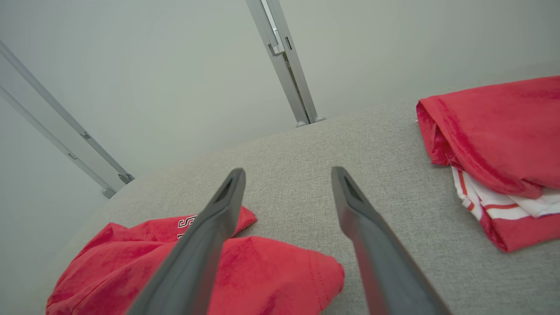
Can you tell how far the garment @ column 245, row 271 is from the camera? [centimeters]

Roughly 17.9 centimeters.

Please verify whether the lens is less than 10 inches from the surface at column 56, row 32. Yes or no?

No.

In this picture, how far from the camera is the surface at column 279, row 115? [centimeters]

Estimated at 76.7 centimeters.

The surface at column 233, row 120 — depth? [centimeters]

81.1 centimeters or so.

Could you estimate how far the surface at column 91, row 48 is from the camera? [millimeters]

The surface at column 91, row 48 sits about 736 millimeters away.

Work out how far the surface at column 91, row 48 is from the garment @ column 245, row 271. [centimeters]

It's about 97.6 centimeters.

